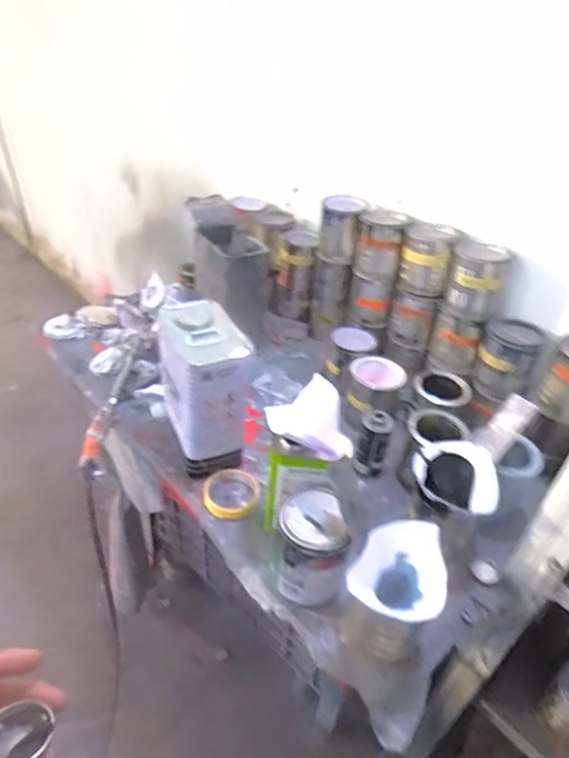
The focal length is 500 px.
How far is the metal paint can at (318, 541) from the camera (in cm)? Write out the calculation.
Edges: (314, 488), (311, 607)
Actual span ≈ 16.4 cm
Apparent span = √((314 − 311)² + (607 − 488)²) = 119 px
Depth = focal length × actual span ÷ apparent span = 500 × 16.4 ÷ 119 = 68.9 cm
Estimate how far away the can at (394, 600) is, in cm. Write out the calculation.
Edges: (395, 521), (395, 662)
Actual span ≈ 18.0 cm
Apparent span = 662 − 521 = 141 px
Depth = focal length × actual span ÷ apparent span = 500 × 18.0 ÷ 141 = 63.8 cm
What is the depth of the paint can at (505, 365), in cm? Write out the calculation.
Edges: (528, 322), (490, 401)
Actual span ≈ 16.2 cm
Apparent span = √((528 − 490)² + (401 − 322)²) = 88 px
Depth = focal length × actual span ÷ apparent span = 500 × 16.2 ÷ 88 = 92.0 cm
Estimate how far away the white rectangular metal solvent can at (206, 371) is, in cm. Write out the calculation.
Edges: (200, 300), (220, 457)
Actual span ≈ 26.5 cm
Apparent span = √((220 − 200)² + (457 − 300)²) = 158 px
Depth = focal length × actual span ÷ apparent span = 500 × 26.5 ÷ 158 = 83.9 cm
